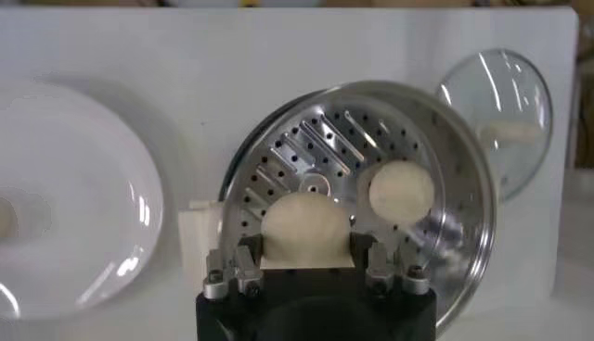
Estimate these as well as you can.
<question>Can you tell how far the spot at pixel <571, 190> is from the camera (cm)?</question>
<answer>Roughly 81.2 cm</answer>
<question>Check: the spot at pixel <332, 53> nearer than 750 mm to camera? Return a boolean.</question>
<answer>True</answer>
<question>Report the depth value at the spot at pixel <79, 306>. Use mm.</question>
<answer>Roughly 437 mm</answer>
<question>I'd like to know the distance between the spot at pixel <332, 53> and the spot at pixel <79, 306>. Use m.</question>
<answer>Roughly 0.534 m</answer>
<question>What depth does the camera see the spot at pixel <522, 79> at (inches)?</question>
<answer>Roughly 22.7 in</answer>
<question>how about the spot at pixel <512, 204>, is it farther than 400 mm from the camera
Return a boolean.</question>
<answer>True</answer>
